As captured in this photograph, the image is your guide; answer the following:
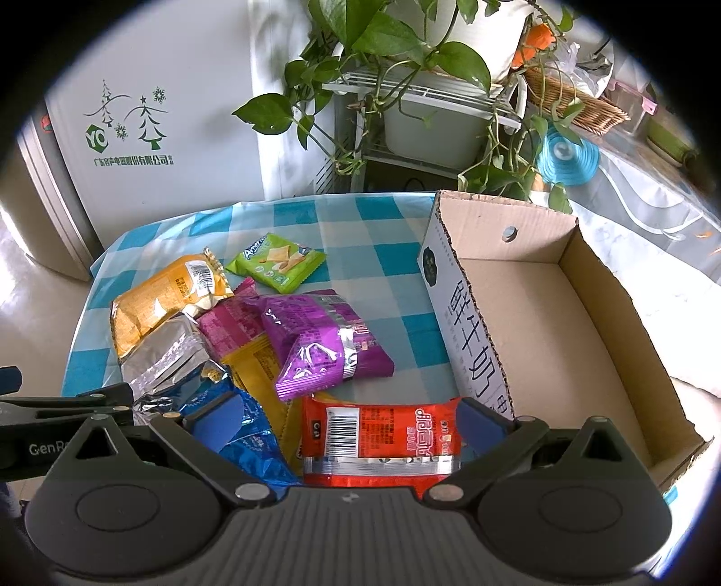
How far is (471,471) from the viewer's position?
0.06 m

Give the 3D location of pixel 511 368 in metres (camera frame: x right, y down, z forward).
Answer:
(0.135, 0.051, 0.256)

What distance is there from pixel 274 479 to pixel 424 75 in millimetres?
413

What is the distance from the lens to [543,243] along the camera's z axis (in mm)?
329

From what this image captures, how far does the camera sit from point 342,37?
0.21 metres

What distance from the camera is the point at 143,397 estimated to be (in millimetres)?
205

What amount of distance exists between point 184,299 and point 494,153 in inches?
14.90

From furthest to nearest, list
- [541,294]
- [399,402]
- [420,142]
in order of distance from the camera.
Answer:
[420,142], [541,294], [399,402]

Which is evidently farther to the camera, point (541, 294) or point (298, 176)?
point (298, 176)

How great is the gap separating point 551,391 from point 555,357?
3.8 cm

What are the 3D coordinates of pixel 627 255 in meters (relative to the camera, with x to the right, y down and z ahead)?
(0.468, -0.090, 0.419)

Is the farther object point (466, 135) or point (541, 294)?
point (466, 135)

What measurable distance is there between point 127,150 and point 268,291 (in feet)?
1.23

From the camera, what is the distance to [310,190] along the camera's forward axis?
55.6cm

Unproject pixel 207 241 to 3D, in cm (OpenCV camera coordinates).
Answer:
(-16.9, -8.0, 36.9)

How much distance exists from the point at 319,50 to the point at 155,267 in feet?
1.18

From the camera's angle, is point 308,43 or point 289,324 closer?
point 289,324

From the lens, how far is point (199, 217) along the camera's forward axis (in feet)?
1.33

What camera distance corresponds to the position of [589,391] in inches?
9.58

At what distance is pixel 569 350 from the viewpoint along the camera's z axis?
27.1cm

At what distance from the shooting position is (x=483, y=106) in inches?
11.99

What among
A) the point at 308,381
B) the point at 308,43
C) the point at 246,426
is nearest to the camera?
the point at 246,426

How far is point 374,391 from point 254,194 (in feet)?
1.02
